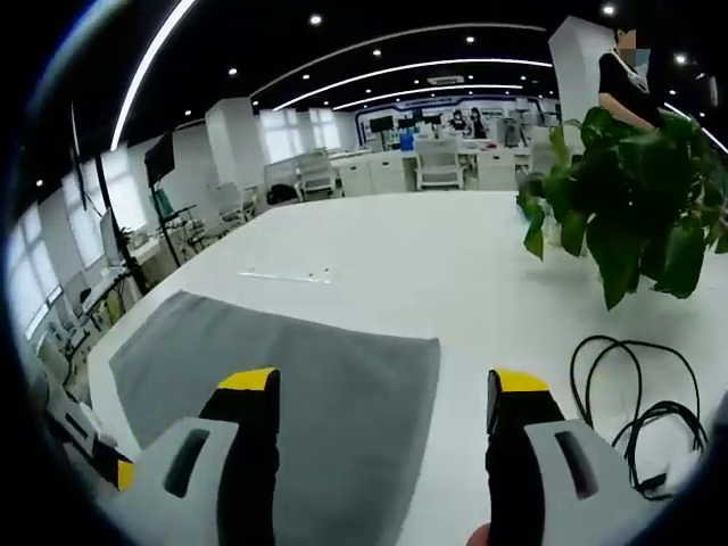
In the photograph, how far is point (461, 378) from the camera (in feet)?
0.756

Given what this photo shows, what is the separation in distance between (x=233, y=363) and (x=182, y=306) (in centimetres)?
32.3

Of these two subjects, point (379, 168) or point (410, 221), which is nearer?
point (410, 221)

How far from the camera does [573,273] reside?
32.7 cm

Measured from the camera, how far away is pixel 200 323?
1.265ft

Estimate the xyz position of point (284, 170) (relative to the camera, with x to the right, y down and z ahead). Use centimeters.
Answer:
(-116.8, -121.2, 274.6)

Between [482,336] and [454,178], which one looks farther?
[454,178]

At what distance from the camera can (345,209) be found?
33.99 inches

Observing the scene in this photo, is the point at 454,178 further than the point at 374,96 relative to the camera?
No

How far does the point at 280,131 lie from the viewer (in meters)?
4.984

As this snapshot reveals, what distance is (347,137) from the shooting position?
5.995 metres

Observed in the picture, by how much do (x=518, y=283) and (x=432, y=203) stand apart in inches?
19.19

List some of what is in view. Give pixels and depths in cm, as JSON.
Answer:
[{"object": "towel", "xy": [297, 387], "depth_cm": 25.0}]

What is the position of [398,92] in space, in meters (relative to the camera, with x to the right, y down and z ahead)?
(0.584, -4.581, 5.190)

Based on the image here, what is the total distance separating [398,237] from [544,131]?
3.100m

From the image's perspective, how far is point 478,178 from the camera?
2.230m

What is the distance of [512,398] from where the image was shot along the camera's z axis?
6.9 cm

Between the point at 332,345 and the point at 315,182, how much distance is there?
9.314ft
